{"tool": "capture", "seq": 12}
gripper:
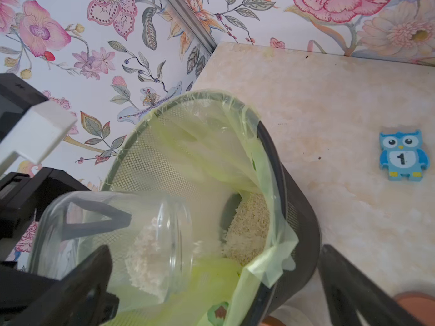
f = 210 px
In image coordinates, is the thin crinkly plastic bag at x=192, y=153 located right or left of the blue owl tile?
left
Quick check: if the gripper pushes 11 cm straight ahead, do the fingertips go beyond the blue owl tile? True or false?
False.
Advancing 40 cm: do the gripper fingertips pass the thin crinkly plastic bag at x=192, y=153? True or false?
True.
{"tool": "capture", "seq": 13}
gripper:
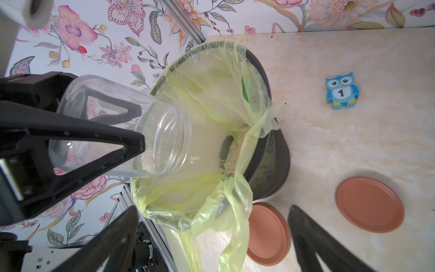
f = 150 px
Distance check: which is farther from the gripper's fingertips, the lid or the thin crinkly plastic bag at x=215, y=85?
lid
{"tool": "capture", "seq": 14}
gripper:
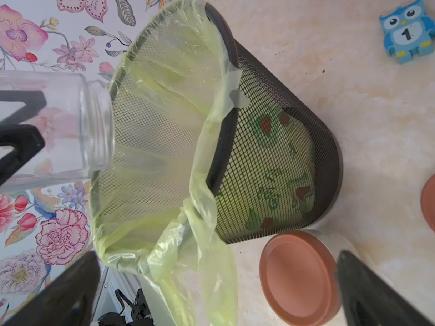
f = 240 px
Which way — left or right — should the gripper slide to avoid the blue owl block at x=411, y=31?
left
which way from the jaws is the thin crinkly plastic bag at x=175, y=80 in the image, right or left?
left
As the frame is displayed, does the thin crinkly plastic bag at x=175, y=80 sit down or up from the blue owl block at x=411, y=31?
down
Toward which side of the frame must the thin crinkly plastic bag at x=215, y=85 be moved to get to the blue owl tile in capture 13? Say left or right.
right
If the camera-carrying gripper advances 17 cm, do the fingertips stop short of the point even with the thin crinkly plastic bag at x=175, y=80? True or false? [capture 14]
True.
